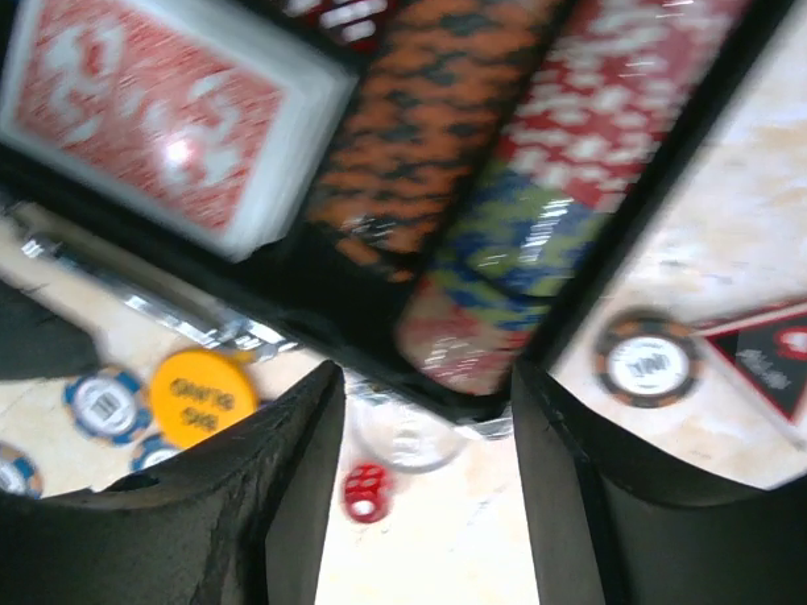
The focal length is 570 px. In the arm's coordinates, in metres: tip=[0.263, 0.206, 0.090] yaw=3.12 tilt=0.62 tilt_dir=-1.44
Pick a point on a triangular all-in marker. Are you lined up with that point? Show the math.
Triangular all-in marker: at (773, 342)
Where the gripper would land if it went straight down: (443, 334)
Gap right in the picture ≈ 0.120 m
Gap up in the picture ≈ -0.014 m
Picture right, in the arm's axes = (cos(yaw), sin(yaw)) = (cos(3.12), sin(3.12)) = (-1.000, 0.022)
Picture up, in the arm's axes = (-sin(yaw), cos(yaw)) = (-0.022, -1.000)
Move = gap right × picture right + gap up × picture up = 0.120 × (-1.000, 0.022) + (-0.014) × (-0.022, -1.000) = (-0.120, 0.017) m
Target = tip + move = (0.263, 0.206) + (-0.120, 0.017) = (0.143, 0.223) m
Length of the move = √((-0.120)² + 0.017²) = 0.121 m
Lined up (within 0.02 m)? 0.121 ≥ 0.02, so no
